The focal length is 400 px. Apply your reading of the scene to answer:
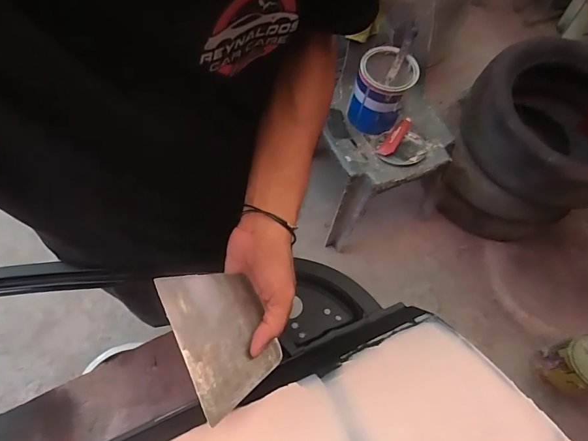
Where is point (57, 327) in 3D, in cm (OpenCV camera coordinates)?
(-78.0, 35.4, 127.8)

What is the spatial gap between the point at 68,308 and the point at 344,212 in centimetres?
98.1

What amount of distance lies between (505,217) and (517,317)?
1.174 feet

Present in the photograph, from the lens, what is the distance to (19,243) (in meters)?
1.420

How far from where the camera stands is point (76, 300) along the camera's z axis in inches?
51.17

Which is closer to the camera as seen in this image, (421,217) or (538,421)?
(538,421)

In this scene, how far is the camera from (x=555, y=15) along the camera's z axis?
2.188 metres

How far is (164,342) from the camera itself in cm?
66.1

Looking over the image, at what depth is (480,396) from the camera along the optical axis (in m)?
0.390

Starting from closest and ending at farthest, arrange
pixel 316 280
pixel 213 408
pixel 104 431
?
pixel 213 408 < pixel 316 280 < pixel 104 431

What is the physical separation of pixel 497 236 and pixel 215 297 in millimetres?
1362

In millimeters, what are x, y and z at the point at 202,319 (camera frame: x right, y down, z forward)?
(-91, 99, 392)

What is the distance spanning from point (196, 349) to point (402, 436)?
0.209 m

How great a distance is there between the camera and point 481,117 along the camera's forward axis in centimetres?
121.6

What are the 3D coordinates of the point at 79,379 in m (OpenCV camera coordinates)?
(-0.360, 0.267, 0.651)

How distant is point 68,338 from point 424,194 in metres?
1.379

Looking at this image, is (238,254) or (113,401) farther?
(113,401)

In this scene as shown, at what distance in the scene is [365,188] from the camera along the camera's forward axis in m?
1.193

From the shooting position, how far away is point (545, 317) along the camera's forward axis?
1441 mm

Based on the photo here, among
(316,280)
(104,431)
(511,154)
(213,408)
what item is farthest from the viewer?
(511,154)

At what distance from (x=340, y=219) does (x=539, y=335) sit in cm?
78.9

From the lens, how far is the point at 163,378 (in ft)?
2.093

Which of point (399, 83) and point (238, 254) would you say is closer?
point (238, 254)
